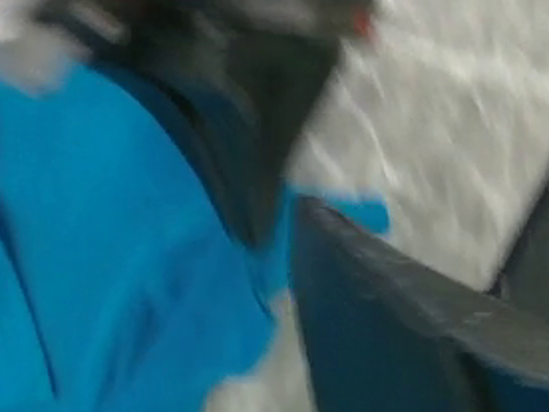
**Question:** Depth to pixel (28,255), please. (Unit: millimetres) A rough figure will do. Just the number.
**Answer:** 360

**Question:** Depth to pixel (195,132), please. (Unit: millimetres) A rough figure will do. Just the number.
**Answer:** 248

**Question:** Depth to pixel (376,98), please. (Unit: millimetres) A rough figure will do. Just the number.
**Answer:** 403

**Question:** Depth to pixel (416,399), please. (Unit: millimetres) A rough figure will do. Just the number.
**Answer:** 93

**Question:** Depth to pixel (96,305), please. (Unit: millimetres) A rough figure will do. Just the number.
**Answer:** 361

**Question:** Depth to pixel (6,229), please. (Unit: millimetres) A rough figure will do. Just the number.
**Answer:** 359

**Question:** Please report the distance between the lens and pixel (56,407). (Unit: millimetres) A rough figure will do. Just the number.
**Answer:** 350

